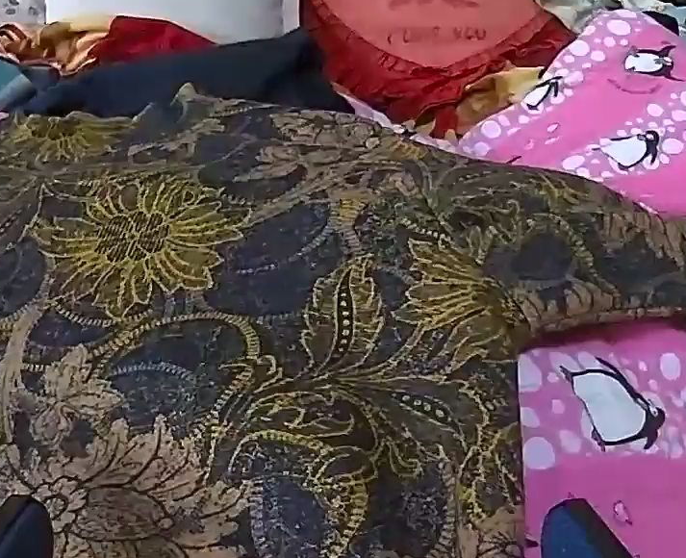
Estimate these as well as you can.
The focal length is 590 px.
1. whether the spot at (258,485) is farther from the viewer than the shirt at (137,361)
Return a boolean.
false
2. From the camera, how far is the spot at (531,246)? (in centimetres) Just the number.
27.2
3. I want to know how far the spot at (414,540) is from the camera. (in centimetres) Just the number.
19.0
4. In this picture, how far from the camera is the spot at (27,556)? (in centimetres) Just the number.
8.8
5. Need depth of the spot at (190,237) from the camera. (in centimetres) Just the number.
28.9
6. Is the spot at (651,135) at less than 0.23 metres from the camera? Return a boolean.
false
